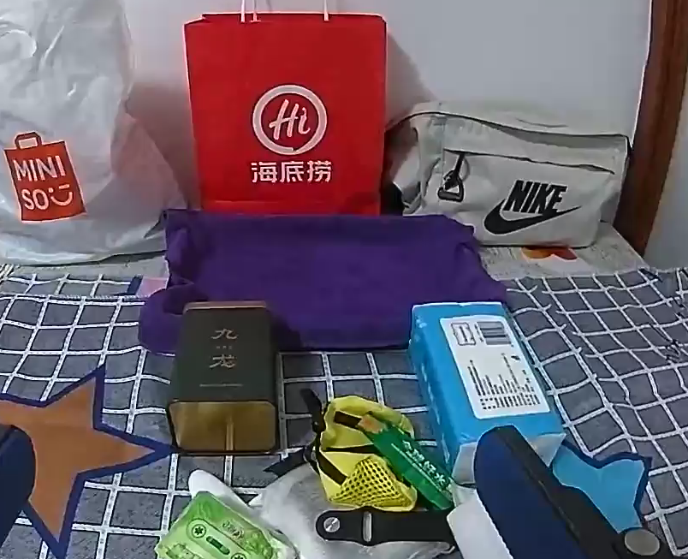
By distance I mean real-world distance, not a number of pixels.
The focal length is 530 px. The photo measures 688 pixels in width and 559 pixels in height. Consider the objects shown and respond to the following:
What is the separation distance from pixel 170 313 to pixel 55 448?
16.3 cm

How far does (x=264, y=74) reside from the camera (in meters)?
0.552

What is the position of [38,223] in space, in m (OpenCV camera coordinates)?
(-0.341, -0.065, 0.520)

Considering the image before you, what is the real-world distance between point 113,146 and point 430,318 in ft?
1.173

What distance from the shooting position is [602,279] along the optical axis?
2.098 feet

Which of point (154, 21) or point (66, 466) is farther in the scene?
point (154, 21)

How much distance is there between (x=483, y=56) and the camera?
0.696 meters

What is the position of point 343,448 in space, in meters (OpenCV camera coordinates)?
(0.002, 0.116, 0.350)

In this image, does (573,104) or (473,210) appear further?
(573,104)

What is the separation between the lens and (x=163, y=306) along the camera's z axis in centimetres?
47.1

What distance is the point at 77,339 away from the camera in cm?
47.4

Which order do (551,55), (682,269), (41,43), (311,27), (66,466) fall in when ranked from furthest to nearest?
(551,55) → (682,269) → (311,27) → (41,43) → (66,466)

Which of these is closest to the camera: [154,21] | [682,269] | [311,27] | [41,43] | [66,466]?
[66,466]

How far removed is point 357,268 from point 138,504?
1.202ft

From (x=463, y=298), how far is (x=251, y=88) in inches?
12.86

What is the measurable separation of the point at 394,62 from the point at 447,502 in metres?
0.570

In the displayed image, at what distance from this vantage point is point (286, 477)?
334 mm

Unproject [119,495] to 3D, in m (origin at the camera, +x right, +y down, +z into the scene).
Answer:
(-0.159, 0.159, 0.336)

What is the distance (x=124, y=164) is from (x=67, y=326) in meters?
0.184

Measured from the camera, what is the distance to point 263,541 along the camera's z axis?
29.4 cm

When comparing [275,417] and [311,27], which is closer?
[275,417]

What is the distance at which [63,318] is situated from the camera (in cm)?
49.6

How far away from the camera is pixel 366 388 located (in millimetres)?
457
